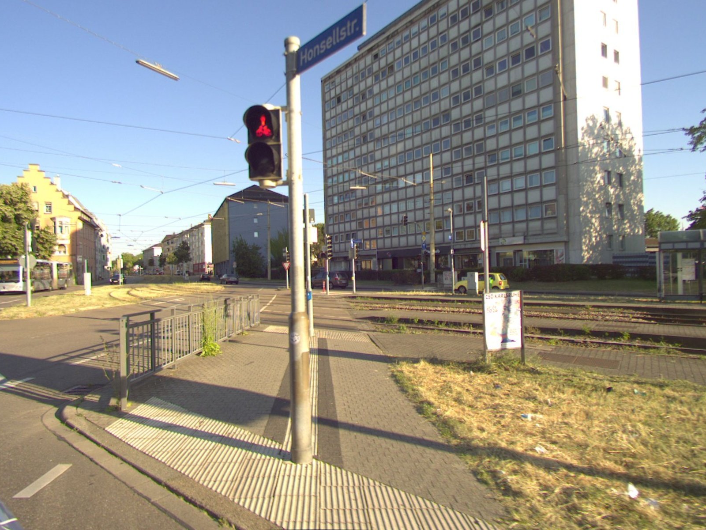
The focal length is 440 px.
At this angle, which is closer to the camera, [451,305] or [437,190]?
[451,305]

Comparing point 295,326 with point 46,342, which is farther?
point 295,326

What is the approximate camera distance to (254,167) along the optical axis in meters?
3.38

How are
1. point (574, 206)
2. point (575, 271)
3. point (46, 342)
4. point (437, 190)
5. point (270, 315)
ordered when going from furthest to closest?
point (437, 190)
point (574, 206)
point (575, 271)
point (270, 315)
point (46, 342)

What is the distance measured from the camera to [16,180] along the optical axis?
7100 centimetres

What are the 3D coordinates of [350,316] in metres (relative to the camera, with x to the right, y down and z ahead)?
(-0.11, 1.79, 15.58)

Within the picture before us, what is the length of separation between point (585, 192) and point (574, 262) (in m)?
5.96

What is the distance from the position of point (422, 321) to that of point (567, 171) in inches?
1301

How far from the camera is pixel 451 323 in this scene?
42.9ft

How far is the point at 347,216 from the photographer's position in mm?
68054

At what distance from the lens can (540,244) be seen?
42458 millimetres

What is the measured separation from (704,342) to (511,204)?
35.8m

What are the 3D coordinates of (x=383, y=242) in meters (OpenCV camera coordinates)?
(4.00, -2.89, 58.92)

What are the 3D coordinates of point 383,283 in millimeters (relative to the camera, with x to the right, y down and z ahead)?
(3048, 1807, 45384)

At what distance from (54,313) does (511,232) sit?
3928 centimetres

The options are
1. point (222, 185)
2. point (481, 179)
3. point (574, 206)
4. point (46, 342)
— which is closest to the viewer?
point (481, 179)

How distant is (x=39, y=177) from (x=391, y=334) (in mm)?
84291

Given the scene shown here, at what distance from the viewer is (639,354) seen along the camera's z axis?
796cm

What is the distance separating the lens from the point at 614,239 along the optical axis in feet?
142

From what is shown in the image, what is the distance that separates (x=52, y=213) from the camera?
240 feet

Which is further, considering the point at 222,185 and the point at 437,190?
the point at 437,190

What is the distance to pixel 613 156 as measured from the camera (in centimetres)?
4391

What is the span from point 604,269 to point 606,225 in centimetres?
1082
